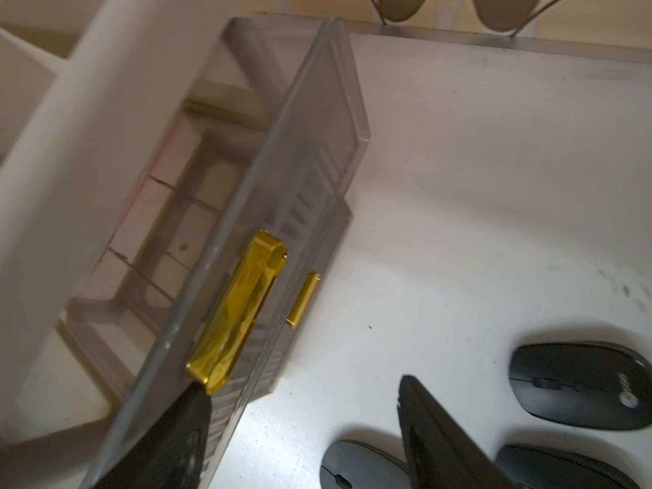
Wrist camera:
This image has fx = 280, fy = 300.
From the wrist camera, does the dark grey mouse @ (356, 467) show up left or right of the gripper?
In the photo, the dark grey mouse @ (356, 467) is found to the right of the gripper.
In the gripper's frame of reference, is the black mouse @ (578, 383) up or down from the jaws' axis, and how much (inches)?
For the arm to point straight at the black mouse @ (578, 383), its up/down shift in the end effector's frame is 4.0 inches down.
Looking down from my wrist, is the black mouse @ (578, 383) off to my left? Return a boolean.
false
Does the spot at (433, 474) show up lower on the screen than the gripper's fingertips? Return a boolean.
True.
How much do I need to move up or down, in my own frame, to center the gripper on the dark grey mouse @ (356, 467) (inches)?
In the end effector frame, the vertical misalignment between the approach axis and the dark grey mouse @ (356, 467) is 7.3 inches down.
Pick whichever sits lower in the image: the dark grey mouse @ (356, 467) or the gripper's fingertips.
The dark grey mouse @ (356, 467) is lower in the image.
